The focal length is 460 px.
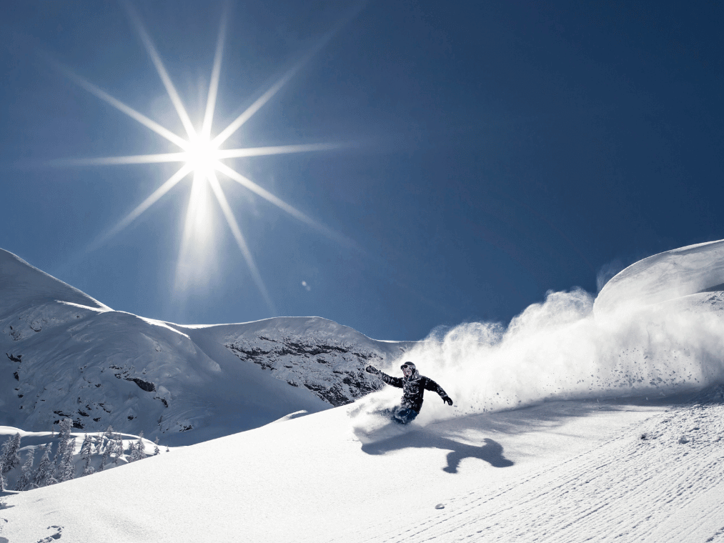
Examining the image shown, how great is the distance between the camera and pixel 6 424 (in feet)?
266

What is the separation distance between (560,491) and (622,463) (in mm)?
905

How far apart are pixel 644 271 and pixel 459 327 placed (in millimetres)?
6829

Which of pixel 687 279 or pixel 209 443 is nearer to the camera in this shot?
pixel 209 443

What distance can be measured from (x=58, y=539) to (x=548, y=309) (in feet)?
41.6

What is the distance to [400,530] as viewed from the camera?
3951 mm

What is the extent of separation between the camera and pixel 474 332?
44.8 feet

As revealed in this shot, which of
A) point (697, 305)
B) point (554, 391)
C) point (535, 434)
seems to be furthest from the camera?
point (697, 305)

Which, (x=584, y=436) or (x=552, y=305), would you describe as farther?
(x=552, y=305)

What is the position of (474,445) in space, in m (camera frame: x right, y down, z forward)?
(1.59, 2.39, 6.18)

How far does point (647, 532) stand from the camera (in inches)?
118

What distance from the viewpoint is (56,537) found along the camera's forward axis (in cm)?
457

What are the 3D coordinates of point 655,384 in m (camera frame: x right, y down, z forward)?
(4.72, 1.81, 6.97)

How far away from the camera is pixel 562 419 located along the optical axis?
6.52m

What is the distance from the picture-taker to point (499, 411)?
7.65 meters

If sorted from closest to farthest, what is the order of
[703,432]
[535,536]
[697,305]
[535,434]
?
[535,536], [703,432], [535,434], [697,305]

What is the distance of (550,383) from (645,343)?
2011 mm

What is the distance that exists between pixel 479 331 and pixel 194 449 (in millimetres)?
8418

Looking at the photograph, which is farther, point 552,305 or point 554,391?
point 552,305

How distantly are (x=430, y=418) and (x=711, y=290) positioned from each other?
35.4ft

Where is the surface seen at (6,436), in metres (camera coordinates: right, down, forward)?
(-38.50, 18.30, 53.35)

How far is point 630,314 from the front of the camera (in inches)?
392

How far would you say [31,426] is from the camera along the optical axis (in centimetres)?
8266
